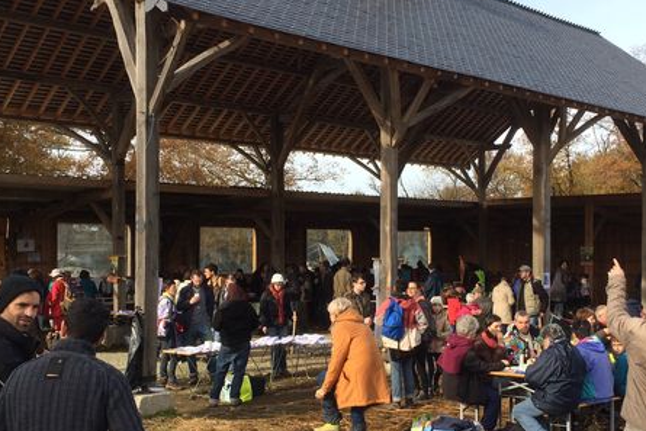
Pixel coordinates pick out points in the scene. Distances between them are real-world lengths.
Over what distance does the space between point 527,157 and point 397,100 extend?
27.6 metres

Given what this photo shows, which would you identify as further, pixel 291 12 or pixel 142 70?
pixel 291 12

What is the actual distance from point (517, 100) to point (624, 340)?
33.7 feet

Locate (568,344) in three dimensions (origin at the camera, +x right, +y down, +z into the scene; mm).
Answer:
(2026, 1067, 6542)

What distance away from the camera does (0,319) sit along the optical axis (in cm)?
325

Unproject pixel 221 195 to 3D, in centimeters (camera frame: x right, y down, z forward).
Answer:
(-217, -43, 1725)

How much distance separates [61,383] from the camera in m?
2.63

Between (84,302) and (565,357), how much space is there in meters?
4.56

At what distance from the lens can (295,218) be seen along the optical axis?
72.2ft

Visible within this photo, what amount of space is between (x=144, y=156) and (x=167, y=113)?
29.9 ft

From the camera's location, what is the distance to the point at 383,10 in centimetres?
1272

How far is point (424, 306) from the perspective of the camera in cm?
894

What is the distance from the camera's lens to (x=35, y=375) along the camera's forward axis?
105 inches

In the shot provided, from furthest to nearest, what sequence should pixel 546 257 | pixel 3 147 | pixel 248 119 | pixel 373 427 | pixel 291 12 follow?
pixel 3 147
pixel 248 119
pixel 546 257
pixel 291 12
pixel 373 427

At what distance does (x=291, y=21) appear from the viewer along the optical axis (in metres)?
9.35

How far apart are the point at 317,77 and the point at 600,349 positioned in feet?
34.8

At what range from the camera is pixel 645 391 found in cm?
401

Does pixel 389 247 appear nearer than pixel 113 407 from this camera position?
No

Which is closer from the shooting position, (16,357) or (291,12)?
(16,357)

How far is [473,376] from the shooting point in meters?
6.97

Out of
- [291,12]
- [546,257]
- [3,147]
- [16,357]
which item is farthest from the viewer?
[3,147]

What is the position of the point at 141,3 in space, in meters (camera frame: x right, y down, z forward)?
(-1.80, -2.11, 8.09)

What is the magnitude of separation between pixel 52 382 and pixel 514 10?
724 inches
